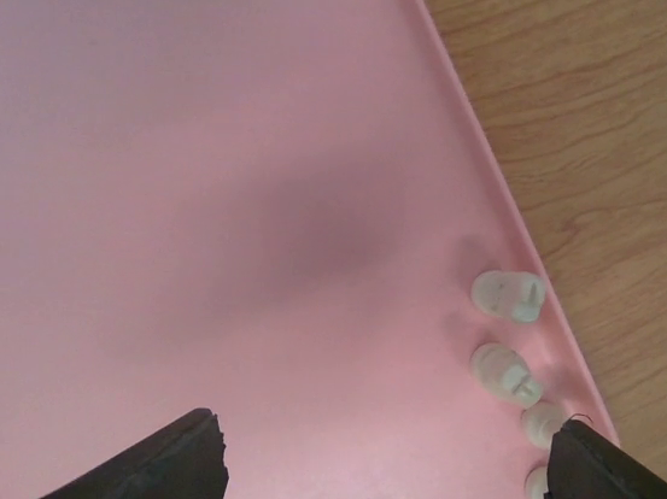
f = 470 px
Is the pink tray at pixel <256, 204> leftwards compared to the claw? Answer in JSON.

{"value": true}

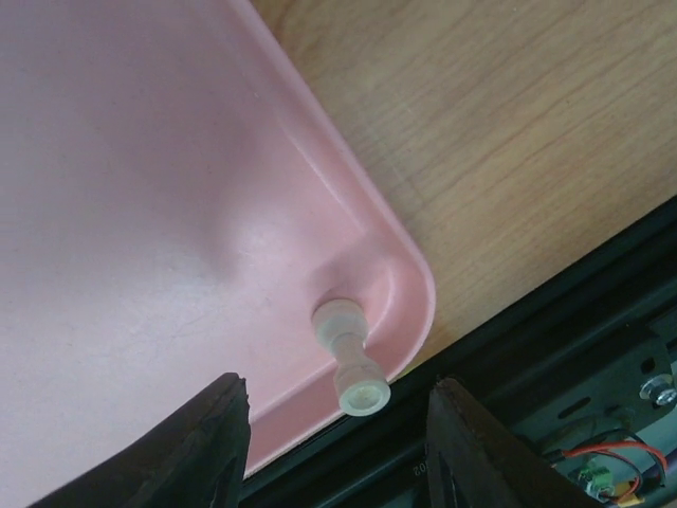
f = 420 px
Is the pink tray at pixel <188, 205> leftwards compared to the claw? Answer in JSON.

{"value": true}

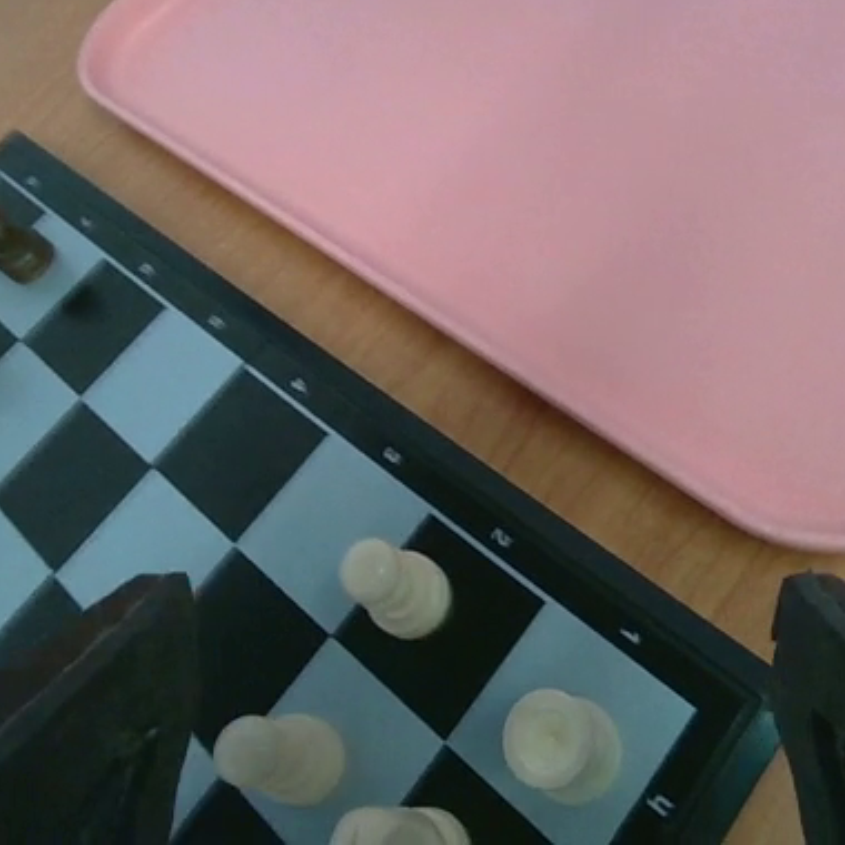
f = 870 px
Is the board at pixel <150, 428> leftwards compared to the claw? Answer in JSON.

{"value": true}

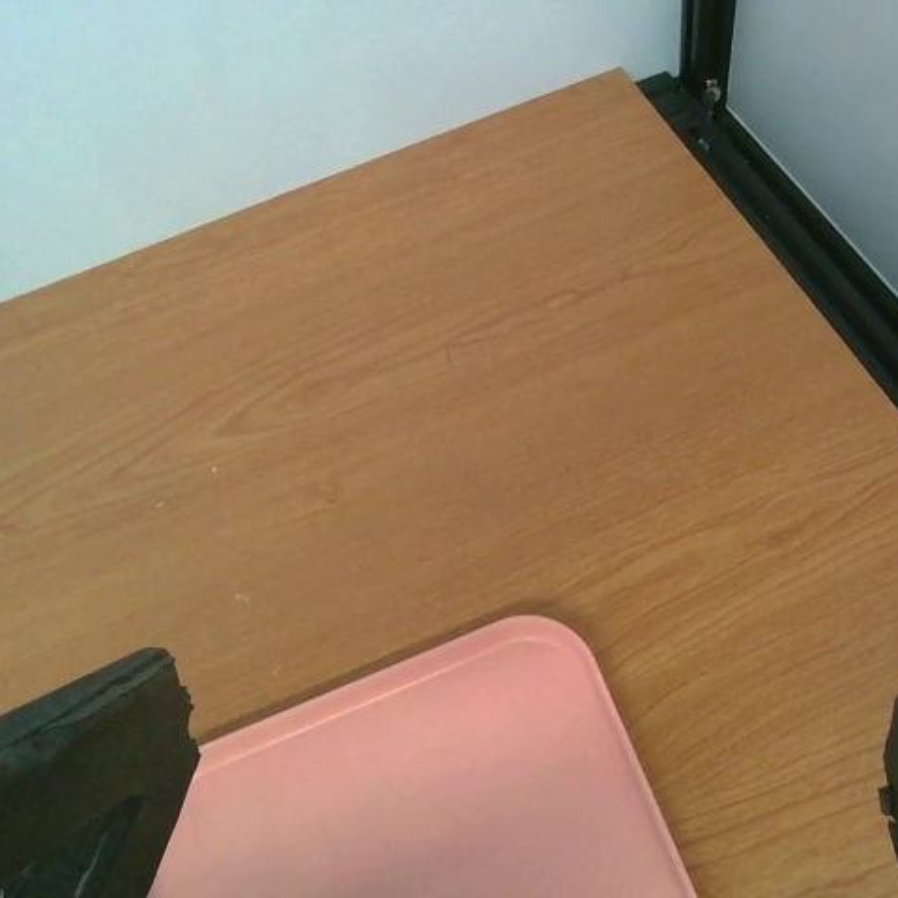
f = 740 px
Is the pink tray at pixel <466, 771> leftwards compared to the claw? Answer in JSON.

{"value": true}

